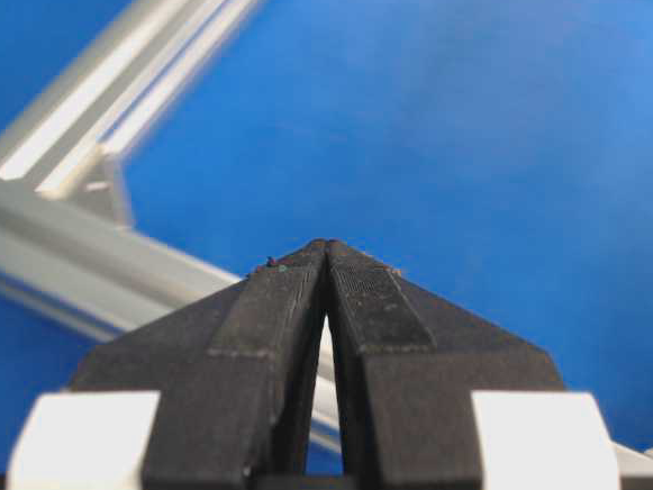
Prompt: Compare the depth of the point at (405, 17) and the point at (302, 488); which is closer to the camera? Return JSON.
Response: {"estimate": "point at (302, 488)"}

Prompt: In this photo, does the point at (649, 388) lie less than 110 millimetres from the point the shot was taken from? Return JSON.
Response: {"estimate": false}

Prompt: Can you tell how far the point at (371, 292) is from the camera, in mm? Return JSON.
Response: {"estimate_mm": 107}

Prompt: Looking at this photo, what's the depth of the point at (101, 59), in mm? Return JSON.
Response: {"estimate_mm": 284}

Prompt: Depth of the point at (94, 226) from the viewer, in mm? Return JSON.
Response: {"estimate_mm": 236}

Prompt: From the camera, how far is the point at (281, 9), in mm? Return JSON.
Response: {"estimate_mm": 331}

